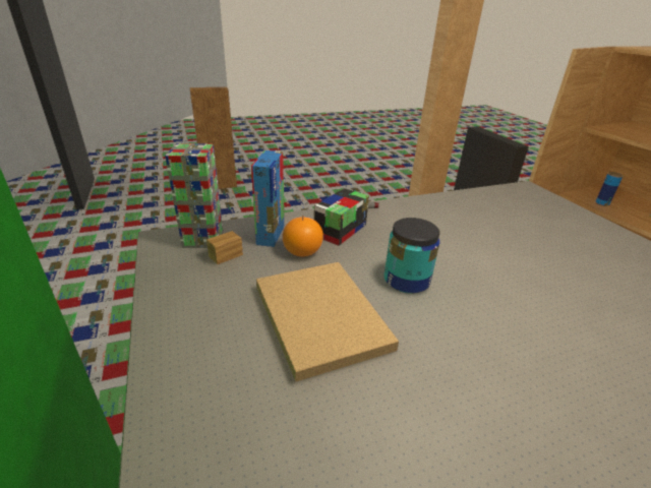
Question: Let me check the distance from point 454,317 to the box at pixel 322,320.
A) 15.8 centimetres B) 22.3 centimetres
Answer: B) 22.3 centimetres

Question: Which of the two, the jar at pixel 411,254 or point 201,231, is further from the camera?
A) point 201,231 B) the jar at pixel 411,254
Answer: A) point 201,231

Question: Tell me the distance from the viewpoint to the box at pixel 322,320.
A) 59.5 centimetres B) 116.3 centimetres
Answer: A) 59.5 centimetres

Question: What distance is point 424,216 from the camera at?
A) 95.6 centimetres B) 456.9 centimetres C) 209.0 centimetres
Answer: A) 95.6 centimetres

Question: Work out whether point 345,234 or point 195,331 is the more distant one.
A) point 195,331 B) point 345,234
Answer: B) point 345,234

